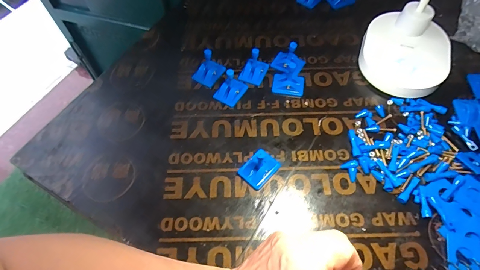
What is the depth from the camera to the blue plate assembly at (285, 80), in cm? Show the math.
Edge pixels: (287, 59), (287, 95)
Actual size parallel to the image plane ~ 5.2 cm
Size in pixels = 95 - 59 = 36 px
Focal length ~ 290 px
Depth = focal length * actual size / size in pixels = 290 * 5.2 / 36 = 41.9 cm
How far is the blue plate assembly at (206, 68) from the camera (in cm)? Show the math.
Edge pixels: (211, 50), (196, 81)
Actual size parallel to the image plane ~ 5.1 cm
Size in pixels = sqrt((211 - 196)**2 + (81 - 50)**2) = 34 px
Depth = focal length * actual size / size in pixels = 290 * 5.1 / 34 = 43.5 cm
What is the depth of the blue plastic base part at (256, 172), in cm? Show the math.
Edge pixels: (271, 155), (246, 182)
Actual size parallel to the image plane ~ 4.3 cm
Size in pixels = sqrt((271 - 246)**2 + (182 - 155)**2) = 37 px
Depth = focal length * actual size / size in pixels = 290 * 4.3 / 37 = 33.7 cm
